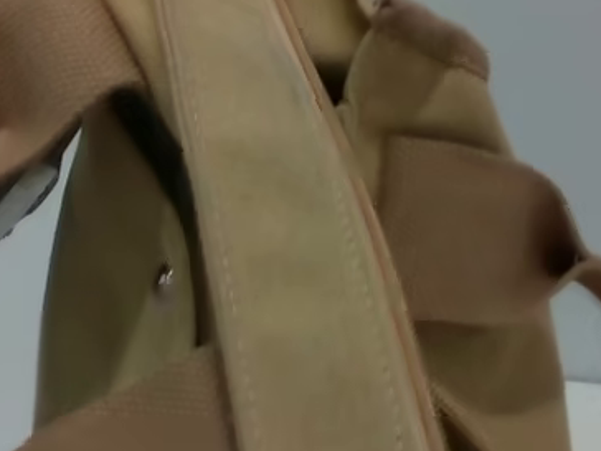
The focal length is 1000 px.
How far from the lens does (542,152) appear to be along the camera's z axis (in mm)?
690

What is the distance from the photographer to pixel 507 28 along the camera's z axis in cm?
67.9

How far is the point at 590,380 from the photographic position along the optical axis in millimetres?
757

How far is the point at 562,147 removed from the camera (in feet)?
2.211

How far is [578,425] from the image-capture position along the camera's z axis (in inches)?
27.69

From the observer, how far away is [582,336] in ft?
2.454

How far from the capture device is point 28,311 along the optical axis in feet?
2.419

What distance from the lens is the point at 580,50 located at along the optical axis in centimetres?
63.2

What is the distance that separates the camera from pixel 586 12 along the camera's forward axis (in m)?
0.617
